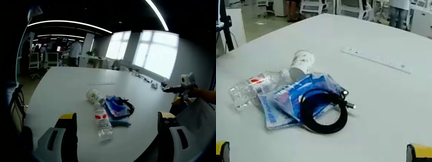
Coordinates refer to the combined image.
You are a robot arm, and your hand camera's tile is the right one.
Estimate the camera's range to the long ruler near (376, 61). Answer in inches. 22.5 inches.
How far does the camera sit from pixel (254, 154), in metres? 0.259 metres.
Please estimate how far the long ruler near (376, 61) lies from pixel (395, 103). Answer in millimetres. 226 millimetres.
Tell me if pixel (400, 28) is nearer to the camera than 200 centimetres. Nope.
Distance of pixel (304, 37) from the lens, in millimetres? 751 millimetres.
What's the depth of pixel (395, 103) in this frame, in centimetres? 39.0 centimetres.
